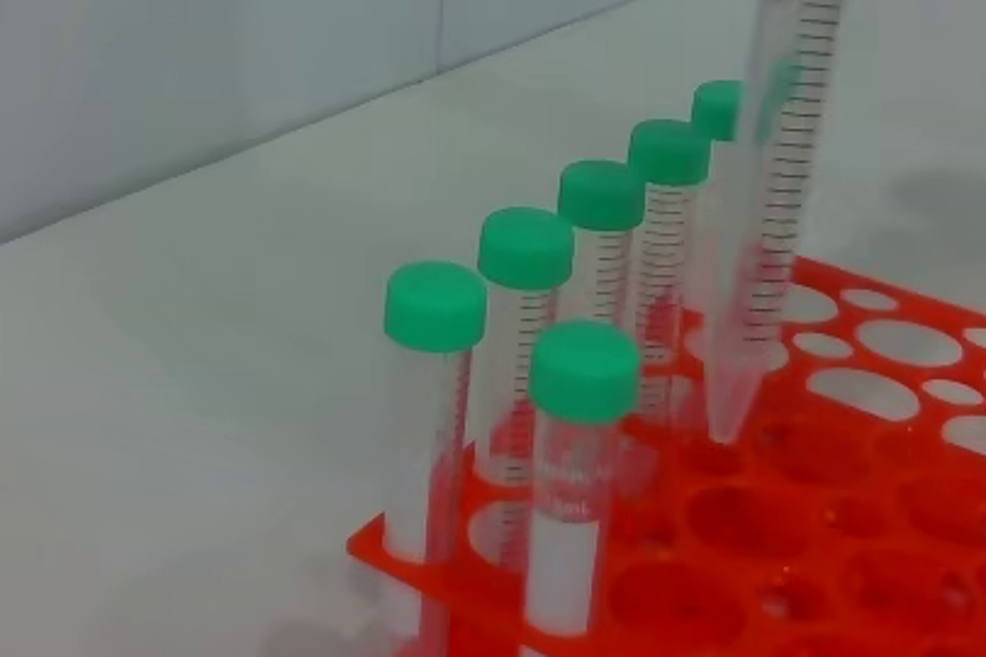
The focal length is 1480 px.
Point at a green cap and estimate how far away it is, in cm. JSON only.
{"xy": [437, 300], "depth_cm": 29.8}
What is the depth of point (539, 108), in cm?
71.7
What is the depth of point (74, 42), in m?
0.569
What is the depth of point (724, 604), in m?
0.326
